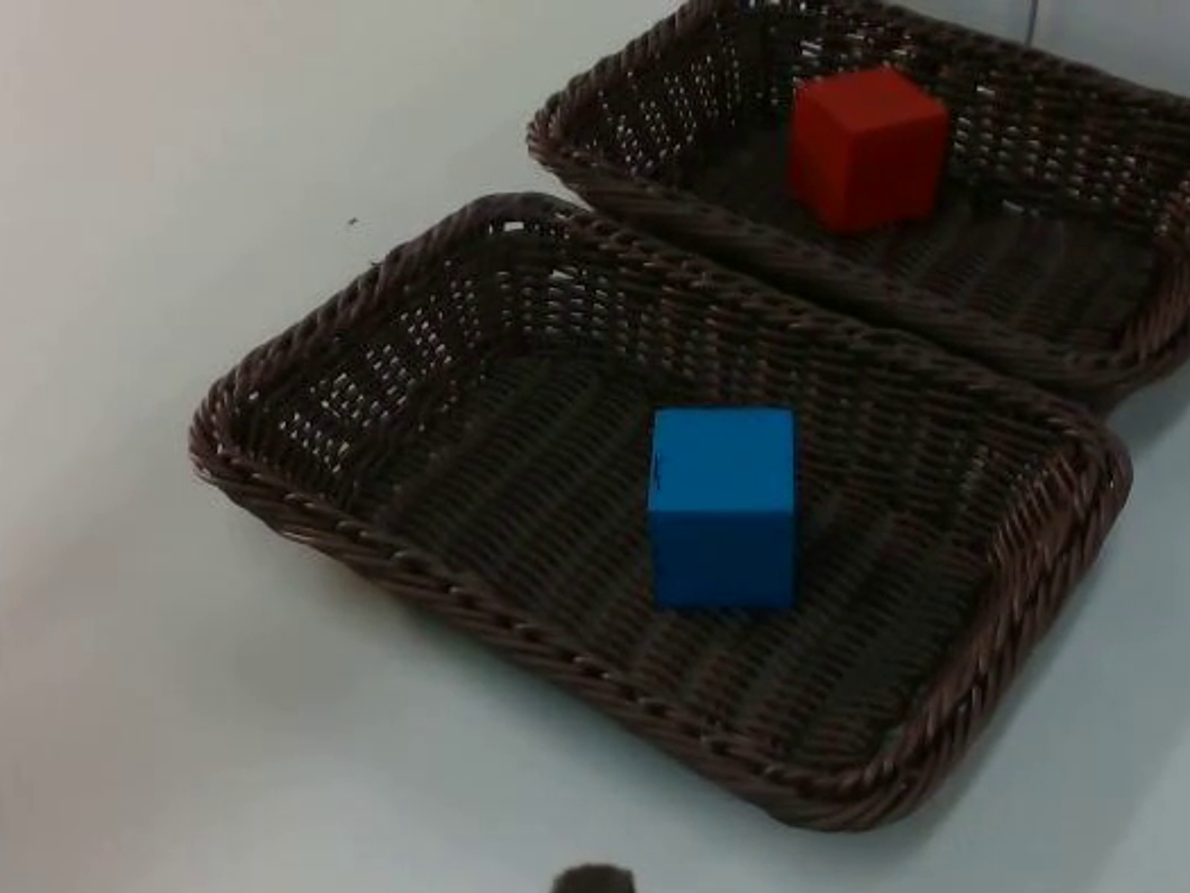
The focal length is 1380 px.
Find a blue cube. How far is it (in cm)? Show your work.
Position in the image: (721, 506)
Edges: (721, 406), (721, 608)
Apparent size = 608 - 406 = 202 px
Physical size ≈ 7.1 cm
Distance = focal length × physical size / apparent size = 1380 × 7.1 / 202 = 48.5 cm
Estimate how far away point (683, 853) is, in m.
0.435
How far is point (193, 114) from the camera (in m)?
0.736
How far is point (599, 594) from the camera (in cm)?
49.3
